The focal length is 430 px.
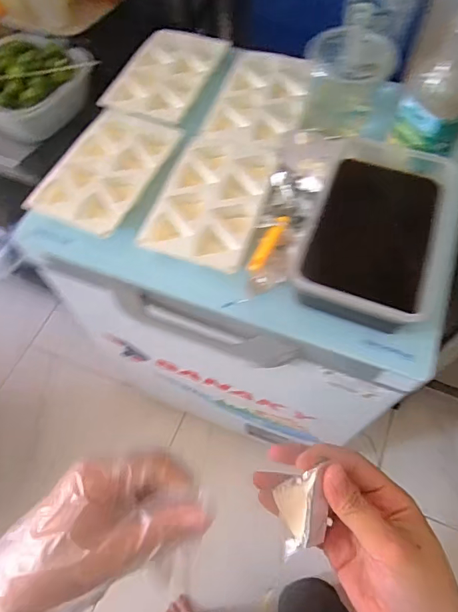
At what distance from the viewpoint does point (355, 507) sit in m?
0.239

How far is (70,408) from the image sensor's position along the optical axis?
1.340 meters

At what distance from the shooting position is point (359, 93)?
630mm

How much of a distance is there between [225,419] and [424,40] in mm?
968

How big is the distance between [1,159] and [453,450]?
4.238 feet

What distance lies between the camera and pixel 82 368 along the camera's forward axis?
54.18 inches

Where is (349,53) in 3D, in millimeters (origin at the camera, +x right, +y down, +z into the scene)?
(175, -369, 623)

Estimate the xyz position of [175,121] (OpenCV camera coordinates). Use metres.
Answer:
(-0.086, -0.296, 0.687)

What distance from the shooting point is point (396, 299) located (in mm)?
694

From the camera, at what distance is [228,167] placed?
0.648 metres

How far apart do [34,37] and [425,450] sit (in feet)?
4.441

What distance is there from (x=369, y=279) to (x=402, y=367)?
23.2cm

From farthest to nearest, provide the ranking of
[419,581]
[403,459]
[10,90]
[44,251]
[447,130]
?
[403,459] → [10,90] → [44,251] → [447,130] → [419,581]

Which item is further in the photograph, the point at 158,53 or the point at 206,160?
the point at 158,53

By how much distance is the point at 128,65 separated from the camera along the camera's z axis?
2.528 ft

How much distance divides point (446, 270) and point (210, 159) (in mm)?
372

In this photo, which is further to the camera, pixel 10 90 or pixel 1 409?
pixel 1 409

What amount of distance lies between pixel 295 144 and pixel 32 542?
1.932 ft

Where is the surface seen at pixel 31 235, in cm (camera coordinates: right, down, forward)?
(-29.4, -10.6, 63.6)

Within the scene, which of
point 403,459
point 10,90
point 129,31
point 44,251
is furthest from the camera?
point 403,459

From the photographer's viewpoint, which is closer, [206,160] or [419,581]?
[419,581]

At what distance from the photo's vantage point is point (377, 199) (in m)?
0.710

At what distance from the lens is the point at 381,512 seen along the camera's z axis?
24.0cm
